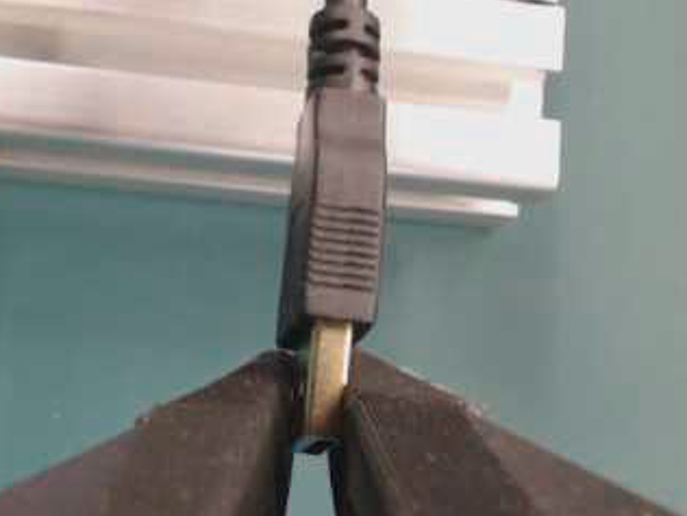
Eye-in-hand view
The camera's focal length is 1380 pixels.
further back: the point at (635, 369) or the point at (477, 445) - the point at (635, 369)
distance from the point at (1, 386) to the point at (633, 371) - 11 cm
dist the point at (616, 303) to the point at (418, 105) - 6 cm
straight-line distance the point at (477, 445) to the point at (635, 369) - 13 cm
